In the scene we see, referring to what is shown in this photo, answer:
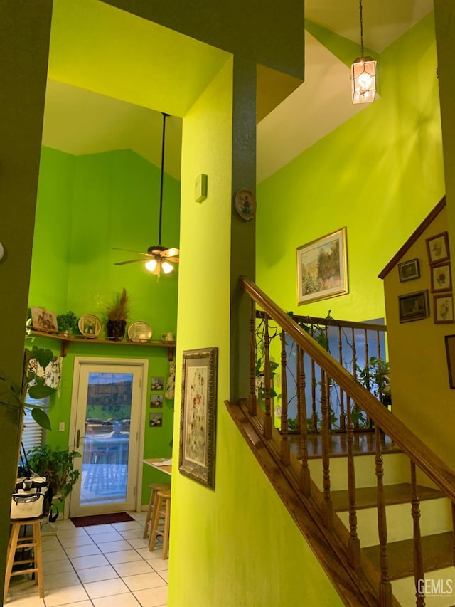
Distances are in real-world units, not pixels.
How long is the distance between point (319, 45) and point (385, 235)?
92.4 inches

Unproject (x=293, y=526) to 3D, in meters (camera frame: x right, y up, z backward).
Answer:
(0.31, -1.03, -2.20)

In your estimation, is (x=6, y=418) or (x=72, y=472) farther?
(x=72, y=472)

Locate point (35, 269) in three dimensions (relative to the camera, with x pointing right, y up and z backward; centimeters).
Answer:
(-275, 49, -675)

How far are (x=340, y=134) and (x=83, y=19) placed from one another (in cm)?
419

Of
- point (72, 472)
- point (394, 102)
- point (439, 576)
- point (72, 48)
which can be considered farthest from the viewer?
point (72, 472)

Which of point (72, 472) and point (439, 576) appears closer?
point (439, 576)

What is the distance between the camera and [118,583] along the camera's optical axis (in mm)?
4656

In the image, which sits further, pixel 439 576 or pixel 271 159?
pixel 271 159

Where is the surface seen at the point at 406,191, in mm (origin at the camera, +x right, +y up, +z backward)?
(1948, 1216, -5148)

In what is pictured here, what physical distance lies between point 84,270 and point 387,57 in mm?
5076

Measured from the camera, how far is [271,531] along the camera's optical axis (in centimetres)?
235

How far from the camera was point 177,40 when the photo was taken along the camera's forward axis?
3.01 meters

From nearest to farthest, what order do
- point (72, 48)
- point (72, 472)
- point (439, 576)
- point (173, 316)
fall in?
point (439, 576) < point (72, 48) < point (72, 472) < point (173, 316)

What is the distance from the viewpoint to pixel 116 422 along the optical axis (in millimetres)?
7348

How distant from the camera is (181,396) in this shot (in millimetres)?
3492

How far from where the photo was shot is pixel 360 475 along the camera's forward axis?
287cm

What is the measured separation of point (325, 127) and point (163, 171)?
2.66 meters

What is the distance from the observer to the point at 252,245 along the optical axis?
3.09 meters

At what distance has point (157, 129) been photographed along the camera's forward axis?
7188mm

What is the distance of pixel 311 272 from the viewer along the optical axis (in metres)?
6.59

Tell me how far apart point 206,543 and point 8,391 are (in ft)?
5.38

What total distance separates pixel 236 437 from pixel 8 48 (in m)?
2.36
